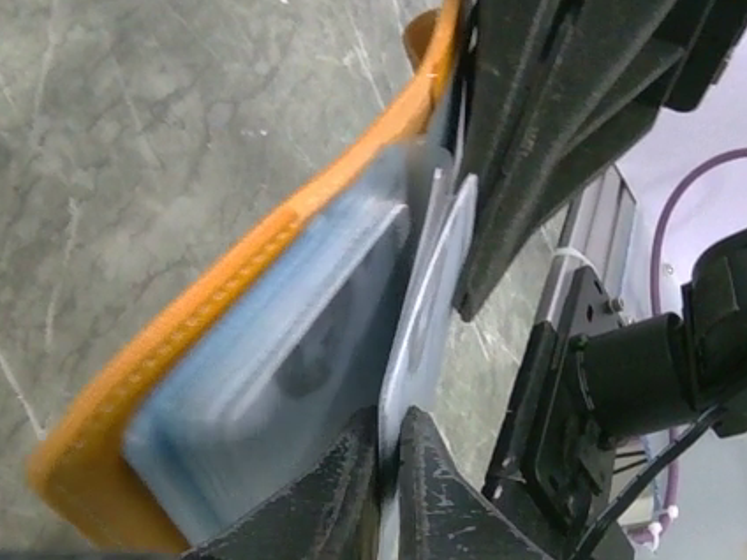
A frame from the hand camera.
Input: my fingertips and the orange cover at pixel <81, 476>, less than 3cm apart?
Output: No.
